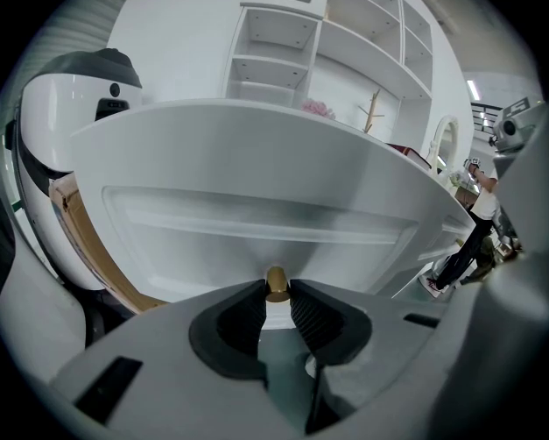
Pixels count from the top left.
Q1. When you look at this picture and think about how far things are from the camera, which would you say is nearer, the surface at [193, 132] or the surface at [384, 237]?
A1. Of the surface at [384, 237] and the surface at [193, 132], the one nearer the lens is the surface at [193, 132].

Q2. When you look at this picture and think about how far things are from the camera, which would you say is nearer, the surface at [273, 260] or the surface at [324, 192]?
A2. Of the surface at [324, 192] and the surface at [273, 260], the one nearer the lens is the surface at [324, 192].

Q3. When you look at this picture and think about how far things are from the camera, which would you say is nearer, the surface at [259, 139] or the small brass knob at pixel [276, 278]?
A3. Of the small brass knob at pixel [276, 278] and the surface at [259, 139], the one nearer the lens is the surface at [259, 139].

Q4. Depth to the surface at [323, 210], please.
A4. The camera sees the surface at [323, 210] at a depth of 9.6 centimetres.

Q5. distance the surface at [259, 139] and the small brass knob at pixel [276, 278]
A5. The vector from the surface at [259, 139] to the small brass knob at pixel [276, 278] has a length of 10.3 centimetres.

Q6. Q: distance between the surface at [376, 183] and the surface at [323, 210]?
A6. The distance of the surface at [376, 183] from the surface at [323, 210] is about 5.0 centimetres.

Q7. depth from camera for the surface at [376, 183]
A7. The surface at [376, 183] is at a depth of 8.8 centimetres.

